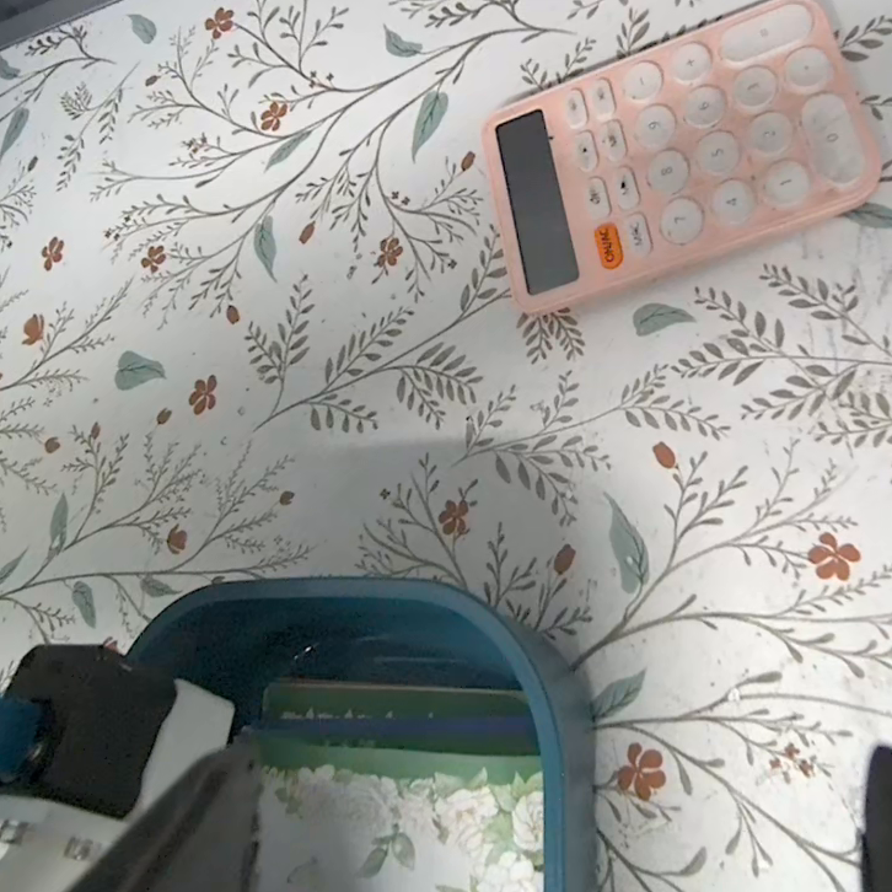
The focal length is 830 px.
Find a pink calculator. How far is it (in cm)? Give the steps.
Position in the image: (681, 148)
Edges: (496, 218), (856, 88)
Apparent size = sqrt((856 - 496)**2 + (218 - 88)**2) = 383 px
True size ~ 14.2 cm
Depth = focal length * true size / apparent size = 830 * 14.2 / 383 = 30.8 cm
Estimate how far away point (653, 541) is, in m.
0.290
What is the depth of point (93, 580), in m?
0.372
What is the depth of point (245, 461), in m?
0.360
